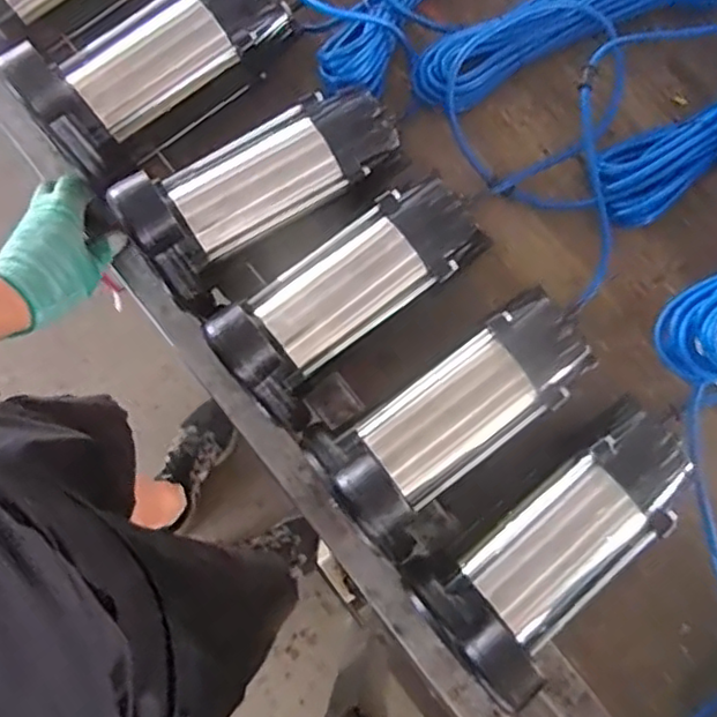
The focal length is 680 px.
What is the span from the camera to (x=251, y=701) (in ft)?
4.260

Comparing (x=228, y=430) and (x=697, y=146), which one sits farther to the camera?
(x=228, y=430)

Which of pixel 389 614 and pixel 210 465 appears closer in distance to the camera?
pixel 389 614

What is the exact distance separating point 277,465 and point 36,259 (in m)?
0.260

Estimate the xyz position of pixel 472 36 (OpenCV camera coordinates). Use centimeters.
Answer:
(10.4, -29.4, 59.5)

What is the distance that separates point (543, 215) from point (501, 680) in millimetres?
391

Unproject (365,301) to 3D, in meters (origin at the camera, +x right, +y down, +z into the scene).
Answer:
(0.006, -0.047, 0.554)

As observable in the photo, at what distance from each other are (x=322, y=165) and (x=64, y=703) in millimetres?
413

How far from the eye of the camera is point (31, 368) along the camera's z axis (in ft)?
4.627

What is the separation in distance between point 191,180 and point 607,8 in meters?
0.417

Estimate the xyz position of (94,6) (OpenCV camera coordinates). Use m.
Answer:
(-0.253, -0.338, 0.639)

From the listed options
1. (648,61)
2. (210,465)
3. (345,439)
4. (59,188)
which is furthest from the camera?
(210,465)

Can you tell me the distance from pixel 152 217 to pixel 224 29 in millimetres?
215

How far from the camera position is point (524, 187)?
2.070ft

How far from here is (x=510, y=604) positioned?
1.681 feet

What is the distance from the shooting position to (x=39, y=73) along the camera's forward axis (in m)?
0.505

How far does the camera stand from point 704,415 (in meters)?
0.597

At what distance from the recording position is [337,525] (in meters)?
0.595

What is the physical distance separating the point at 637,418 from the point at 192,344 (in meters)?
0.390

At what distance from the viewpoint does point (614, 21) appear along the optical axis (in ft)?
2.011

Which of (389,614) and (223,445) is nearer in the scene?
(389,614)

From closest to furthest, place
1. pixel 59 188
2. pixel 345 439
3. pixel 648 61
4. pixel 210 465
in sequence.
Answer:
pixel 345 439
pixel 59 188
pixel 648 61
pixel 210 465

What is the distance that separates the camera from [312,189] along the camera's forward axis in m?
0.564
